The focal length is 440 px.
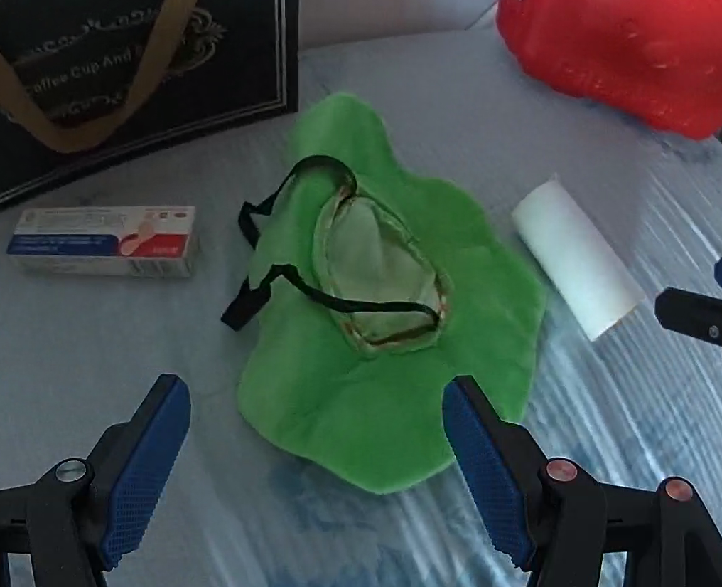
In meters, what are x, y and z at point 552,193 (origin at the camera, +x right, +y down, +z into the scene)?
(0.128, -0.063, 0.266)

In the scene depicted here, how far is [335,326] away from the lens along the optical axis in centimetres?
20.3

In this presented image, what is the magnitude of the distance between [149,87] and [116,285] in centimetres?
12.8

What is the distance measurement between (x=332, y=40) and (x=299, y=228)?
1.054 feet

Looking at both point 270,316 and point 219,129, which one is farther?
point 219,129

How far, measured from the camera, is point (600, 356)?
25.6cm

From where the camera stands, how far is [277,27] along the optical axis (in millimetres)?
261

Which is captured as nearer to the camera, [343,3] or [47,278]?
[47,278]

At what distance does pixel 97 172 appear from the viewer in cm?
27.9

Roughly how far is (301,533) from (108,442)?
0.463ft

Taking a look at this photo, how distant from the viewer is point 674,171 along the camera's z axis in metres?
0.377

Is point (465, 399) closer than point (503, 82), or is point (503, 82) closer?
point (465, 399)

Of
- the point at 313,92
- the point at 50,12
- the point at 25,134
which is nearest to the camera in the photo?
the point at 50,12

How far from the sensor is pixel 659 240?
0.319 meters

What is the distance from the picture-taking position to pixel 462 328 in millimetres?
228

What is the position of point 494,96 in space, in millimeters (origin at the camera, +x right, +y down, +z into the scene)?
(135, -189, 385)

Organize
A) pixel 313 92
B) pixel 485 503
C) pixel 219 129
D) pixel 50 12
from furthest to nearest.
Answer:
pixel 313 92 → pixel 219 129 → pixel 50 12 → pixel 485 503

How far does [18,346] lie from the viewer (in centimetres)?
20.9

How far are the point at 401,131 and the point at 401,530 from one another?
28.7 centimetres

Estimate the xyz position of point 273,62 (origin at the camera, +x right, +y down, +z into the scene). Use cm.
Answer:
(-6.1, -16.9, 28.6)

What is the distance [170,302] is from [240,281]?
0.145 feet

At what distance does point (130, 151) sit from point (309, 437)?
0.788 ft

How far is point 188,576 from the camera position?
0.169m
